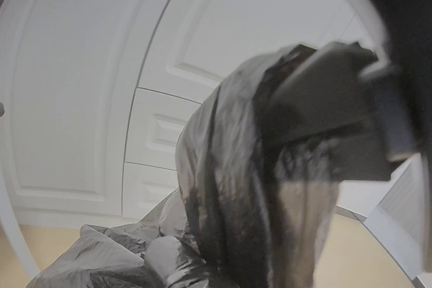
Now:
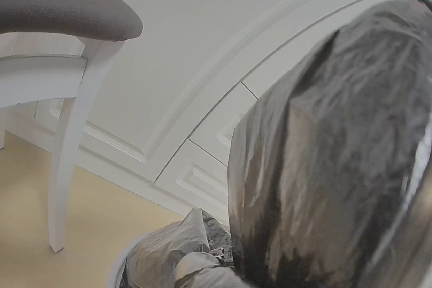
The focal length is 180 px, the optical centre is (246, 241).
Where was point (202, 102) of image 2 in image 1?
[117, 124]
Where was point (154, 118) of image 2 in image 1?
[89, 159]
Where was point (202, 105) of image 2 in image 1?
[118, 126]
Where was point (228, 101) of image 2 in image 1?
[137, 111]
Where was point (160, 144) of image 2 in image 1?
[106, 178]
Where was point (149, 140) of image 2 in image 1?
[96, 179]
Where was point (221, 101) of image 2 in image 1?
[131, 114]
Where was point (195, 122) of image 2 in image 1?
[121, 144]
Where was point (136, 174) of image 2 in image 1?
[103, 214]
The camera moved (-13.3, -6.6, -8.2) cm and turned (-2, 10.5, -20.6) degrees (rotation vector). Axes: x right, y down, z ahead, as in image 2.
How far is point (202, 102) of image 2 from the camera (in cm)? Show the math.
Match in image 1: (117, 124)
Lens distortion: too large to triangulate
Depth ≈ 33.3 cm
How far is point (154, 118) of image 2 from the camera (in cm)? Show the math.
Match in image 1: (89, 159)
Lens distortion: too large to triangulate
Depth ≈ 34.0 cm
